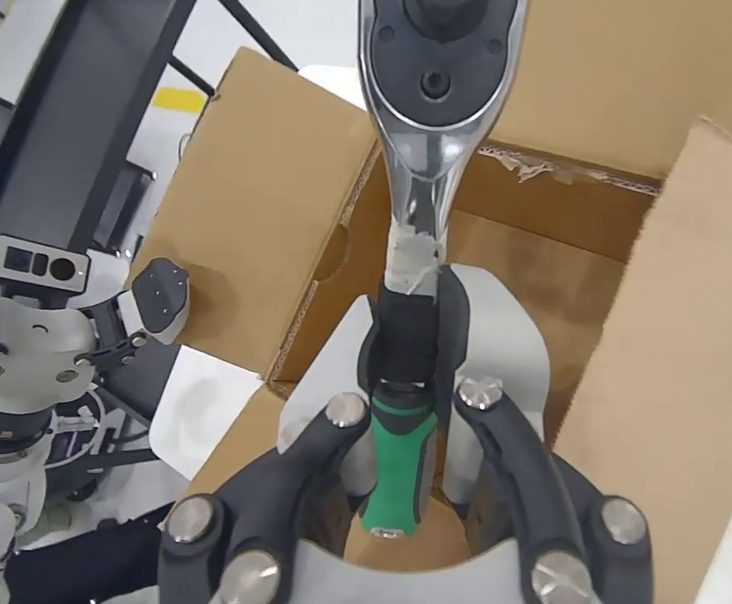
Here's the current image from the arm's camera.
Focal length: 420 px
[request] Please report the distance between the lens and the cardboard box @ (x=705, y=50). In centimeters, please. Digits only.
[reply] 19.9
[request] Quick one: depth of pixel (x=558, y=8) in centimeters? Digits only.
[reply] 24.2
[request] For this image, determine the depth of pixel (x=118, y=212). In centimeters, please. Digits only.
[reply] 165.4
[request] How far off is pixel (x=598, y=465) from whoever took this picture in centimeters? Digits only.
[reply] 17.4
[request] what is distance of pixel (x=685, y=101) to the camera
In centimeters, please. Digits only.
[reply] 20.9
